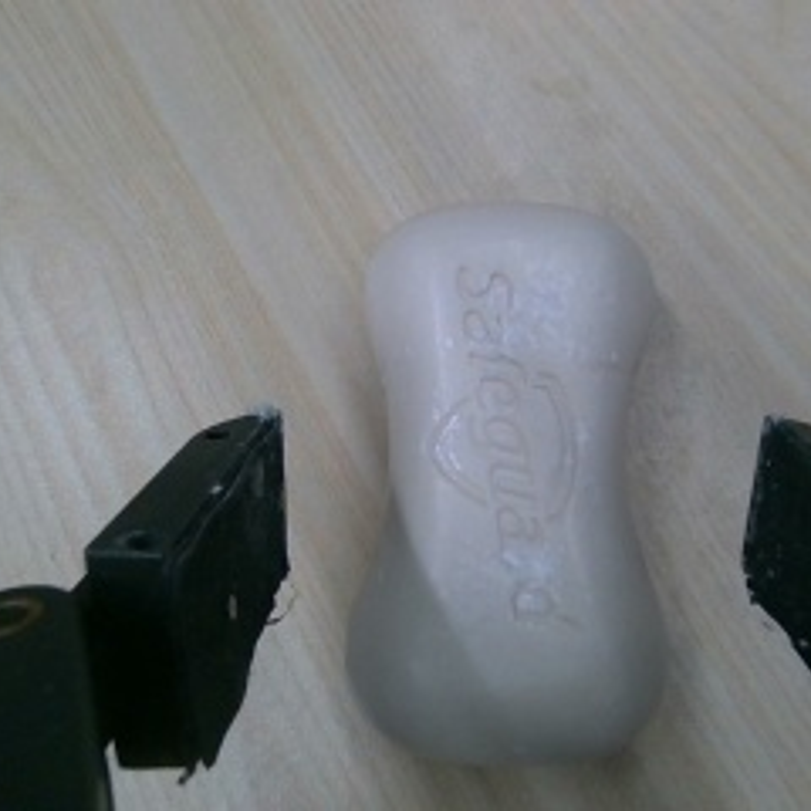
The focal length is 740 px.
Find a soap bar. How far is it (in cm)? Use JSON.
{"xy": [501, 636], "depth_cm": 10.7}
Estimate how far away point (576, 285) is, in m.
0.119
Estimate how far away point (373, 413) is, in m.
0.145
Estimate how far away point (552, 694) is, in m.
0.107
